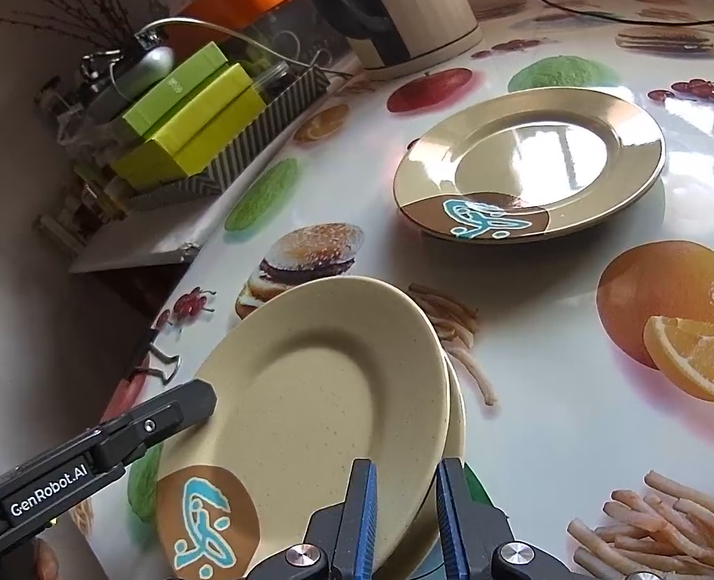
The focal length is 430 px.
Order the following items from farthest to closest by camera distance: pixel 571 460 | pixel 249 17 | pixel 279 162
pixel 249 17, pixel 279 162, pixel 571 460

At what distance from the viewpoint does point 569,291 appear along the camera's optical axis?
0.522ft

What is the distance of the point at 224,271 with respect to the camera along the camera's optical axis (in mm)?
328

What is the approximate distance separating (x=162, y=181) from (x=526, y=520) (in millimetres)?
571

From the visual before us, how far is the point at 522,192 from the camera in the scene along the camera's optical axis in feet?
0.651

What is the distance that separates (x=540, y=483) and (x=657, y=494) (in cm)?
4.0

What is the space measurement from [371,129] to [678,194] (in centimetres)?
25.6

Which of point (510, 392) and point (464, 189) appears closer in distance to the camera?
point (510, 392)

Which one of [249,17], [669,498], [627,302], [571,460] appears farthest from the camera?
[249,17]

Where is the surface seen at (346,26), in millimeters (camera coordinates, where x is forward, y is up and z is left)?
(339, 245, 15)

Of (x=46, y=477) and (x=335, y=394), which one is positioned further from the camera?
(x=335, y=394)

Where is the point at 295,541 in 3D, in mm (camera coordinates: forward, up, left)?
(128, -86, 24)

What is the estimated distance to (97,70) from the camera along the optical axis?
1.499 feet

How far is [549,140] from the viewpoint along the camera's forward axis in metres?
0.216

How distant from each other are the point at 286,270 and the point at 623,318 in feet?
0.670

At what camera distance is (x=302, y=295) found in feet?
0.620

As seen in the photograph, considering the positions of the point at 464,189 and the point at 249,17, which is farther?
the point at 249,17

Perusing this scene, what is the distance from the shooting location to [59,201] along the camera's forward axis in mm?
833

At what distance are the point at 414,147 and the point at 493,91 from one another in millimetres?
109

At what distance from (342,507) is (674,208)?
0.188 m

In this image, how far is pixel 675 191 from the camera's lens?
0.525 ft

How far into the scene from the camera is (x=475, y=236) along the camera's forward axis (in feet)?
0.575

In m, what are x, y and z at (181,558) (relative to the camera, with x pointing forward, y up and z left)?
(0.136, -0.104, 0.075)
